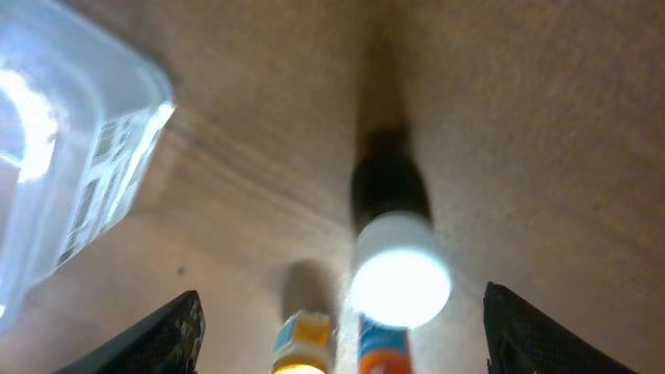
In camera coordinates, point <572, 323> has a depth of 22.7cm.
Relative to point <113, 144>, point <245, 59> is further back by 4.1cm.
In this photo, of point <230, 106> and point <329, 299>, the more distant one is point <329, 299>.
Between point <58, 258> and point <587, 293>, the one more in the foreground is point <58, 258>.
